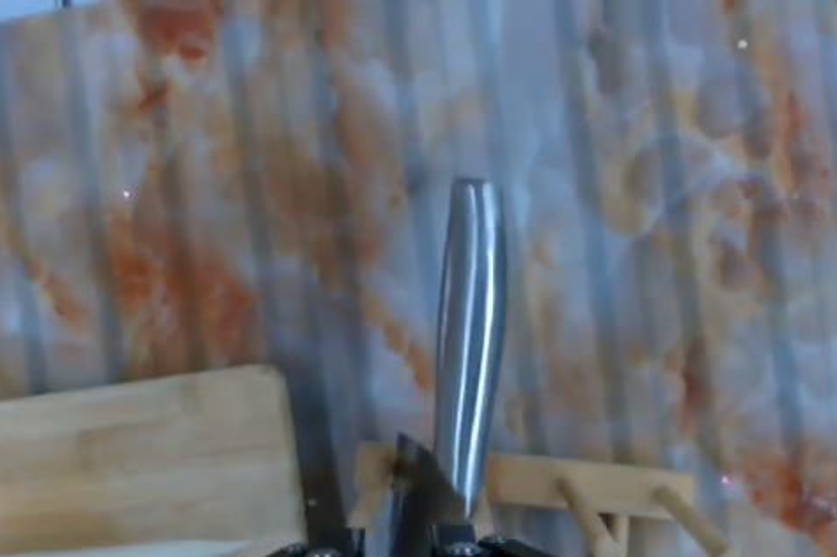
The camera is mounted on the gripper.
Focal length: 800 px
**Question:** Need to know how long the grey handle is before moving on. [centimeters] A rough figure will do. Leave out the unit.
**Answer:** 12

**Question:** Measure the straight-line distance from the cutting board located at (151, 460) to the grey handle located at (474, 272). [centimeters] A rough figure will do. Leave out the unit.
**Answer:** 19

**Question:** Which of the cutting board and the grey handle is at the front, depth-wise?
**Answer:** grey handle

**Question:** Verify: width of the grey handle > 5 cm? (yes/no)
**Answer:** No.

